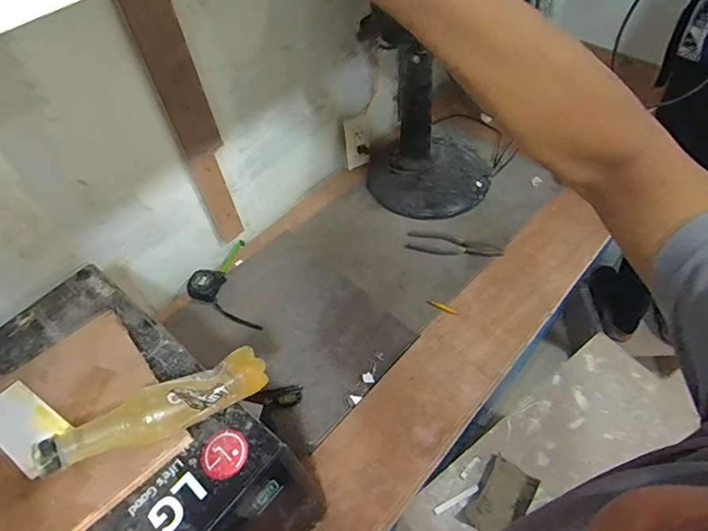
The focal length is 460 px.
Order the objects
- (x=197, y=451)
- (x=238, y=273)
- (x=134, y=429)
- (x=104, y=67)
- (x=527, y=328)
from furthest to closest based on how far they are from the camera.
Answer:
(x=238, y=273)
(x=527, y=328)
(x=104, y=67)
(x=197, y=451)
(x=134, y=429)

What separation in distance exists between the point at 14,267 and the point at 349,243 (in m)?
0.608

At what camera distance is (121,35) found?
0.638 meters

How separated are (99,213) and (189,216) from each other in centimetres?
18.1

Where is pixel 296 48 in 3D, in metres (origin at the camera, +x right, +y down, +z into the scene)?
(-0.113, -0.423, 0.897)

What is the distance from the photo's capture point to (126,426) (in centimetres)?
42.5

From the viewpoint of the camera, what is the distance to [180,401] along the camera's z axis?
0.441m

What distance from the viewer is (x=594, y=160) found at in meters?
0.331

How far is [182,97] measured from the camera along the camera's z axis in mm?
744

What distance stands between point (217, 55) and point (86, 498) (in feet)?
2.155

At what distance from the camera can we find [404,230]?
3.381ft

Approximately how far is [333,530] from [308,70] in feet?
2.790

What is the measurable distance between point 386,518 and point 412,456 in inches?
3.85

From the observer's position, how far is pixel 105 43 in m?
0.634

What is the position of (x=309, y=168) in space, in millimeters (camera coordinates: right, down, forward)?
(-108, -234, 1102)

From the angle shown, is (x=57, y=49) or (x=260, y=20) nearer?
(x=57, y=49)

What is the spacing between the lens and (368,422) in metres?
0.768

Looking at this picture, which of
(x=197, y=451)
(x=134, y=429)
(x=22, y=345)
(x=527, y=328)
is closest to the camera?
(x=134, y=429)

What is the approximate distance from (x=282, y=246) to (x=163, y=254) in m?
0.247

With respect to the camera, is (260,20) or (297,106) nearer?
(260,20)

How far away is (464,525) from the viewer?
0.832 meters

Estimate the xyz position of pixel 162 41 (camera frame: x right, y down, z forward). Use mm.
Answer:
(-278, -325, 666)

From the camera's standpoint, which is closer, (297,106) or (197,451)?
(197,451)
